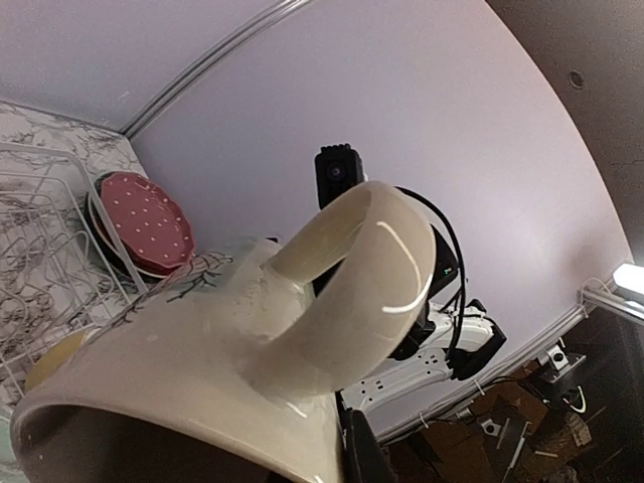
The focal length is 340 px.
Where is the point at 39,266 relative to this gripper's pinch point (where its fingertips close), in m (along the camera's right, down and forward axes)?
(-0.361, -0.031, 0.225)

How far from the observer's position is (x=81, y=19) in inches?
14.26

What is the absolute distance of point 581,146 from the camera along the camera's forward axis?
2.150ft

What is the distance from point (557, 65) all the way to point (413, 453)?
8.573 feet

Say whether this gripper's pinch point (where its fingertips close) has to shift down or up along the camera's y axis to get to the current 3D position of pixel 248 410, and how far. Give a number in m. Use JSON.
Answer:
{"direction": "up", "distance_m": 0.023}

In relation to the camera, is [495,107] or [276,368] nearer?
[276,368]

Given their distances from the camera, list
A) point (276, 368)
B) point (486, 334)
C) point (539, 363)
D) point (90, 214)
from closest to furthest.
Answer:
point (276, 368) → point (90, 214) → point (486, 334) → point (539, 363)

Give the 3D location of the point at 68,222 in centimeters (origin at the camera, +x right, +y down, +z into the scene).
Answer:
(-38.7, -3.8, 40.4)

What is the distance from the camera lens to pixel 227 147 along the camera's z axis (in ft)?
2.415

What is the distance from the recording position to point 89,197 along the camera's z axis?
16.06 inches

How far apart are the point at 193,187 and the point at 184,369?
768mm

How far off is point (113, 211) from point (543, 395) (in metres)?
0.941

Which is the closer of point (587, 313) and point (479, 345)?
point (479, 345)

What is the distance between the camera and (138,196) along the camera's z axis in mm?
518

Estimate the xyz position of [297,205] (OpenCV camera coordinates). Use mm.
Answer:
(-68, -92, 734)

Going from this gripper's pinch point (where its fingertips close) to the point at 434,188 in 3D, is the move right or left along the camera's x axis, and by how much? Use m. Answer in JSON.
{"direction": "right", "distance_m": 0.227}

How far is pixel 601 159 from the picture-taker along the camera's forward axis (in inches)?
60.91

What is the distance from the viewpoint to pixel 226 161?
739mm

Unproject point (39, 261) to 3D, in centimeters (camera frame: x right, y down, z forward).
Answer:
(-36.4, 1.6, 32.2)

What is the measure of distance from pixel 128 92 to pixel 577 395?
1232 millimetres

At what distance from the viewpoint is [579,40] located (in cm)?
125.4

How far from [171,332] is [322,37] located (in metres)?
0.803

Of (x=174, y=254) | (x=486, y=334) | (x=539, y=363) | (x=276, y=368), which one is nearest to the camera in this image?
(x=276, y=368)

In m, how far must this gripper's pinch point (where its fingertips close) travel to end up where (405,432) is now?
0.794

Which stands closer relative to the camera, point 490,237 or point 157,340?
point 157,340

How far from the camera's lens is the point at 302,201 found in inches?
28.83

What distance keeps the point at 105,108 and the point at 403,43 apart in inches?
27.26
